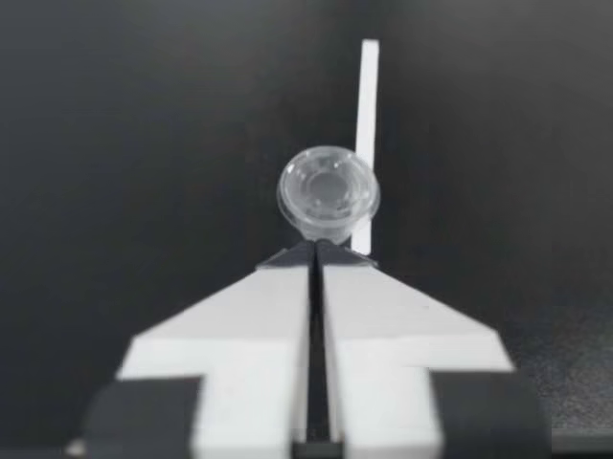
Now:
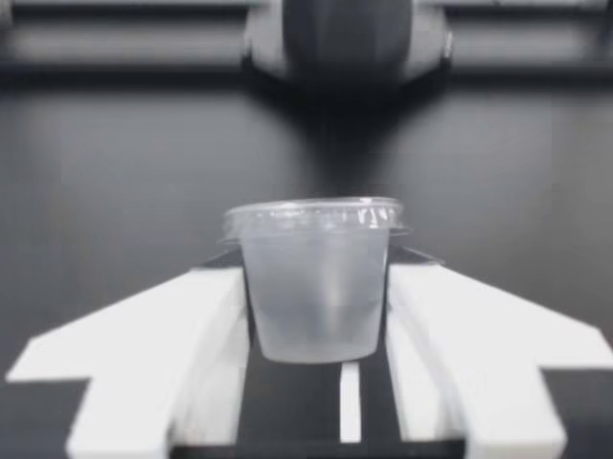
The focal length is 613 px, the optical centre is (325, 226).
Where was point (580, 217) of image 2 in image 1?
out of view
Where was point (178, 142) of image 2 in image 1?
out of view
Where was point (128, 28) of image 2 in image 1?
out of view
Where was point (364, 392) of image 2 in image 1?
[381, 61]
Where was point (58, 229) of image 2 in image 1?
out of view
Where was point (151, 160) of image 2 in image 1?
out of view
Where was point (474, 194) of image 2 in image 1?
out of view
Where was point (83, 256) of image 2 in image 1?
out of view
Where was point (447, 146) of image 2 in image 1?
out of view
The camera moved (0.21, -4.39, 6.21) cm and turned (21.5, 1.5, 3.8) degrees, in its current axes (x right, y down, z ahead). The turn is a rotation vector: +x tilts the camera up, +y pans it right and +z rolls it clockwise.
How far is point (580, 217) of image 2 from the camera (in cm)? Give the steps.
Same point in image 1: out of view, so can't triangulate
Depth ~ 40.7 cm
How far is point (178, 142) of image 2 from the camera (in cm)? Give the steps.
Same point in image 1: out of view, so can't triangulate
Depth ~ 48.0 cm
